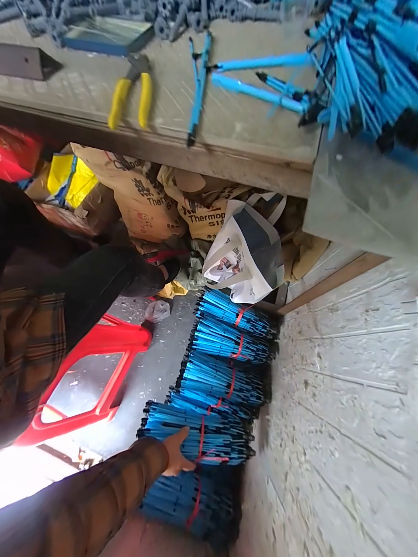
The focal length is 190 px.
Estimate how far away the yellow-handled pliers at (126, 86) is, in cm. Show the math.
Edges: (130, 55), (115, 129)
Actual span across the view ≈ 10.4 cm
Apparent span = √((130 − 115)² + (129 − 55)²) = 76 px
Depth = focal length × actual span ÷ apparent span = 190 × 10.4 ÷ 76 = 26.0 cm
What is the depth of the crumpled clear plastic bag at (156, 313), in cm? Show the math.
Edges: (145, 311), (170, 311)
Actual span across the view ≈ 12.6 cm
Apparent span = 170 − 145 = 25 px
Depth = focal length × actual span ÷ apparent span = 190 × 12.6 ÷ 25 = 95.8 cm
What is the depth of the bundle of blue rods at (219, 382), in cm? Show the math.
Edges: (185, 366), (265, 399)
Actual span across the view ≈ 30.4 cm
Apparent span = √((265 − 185)² + (399 − 366)²) = 87 px
Depth = focal length × actual span ÷ apparent span = 190 × 30.4 ÷ 87 = 66.4 cm
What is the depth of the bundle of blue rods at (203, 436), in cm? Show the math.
Edges: (141, 421), (254, 453)
Actual span across the view ≈ 31.9 cm
Apparent span = √((254 − 141)² + (453 − 421)²) = 117 px
Depth = focal length × actual span ÷ apparent span = 190 × 31.9 ÷ 117 = 51.8 cm
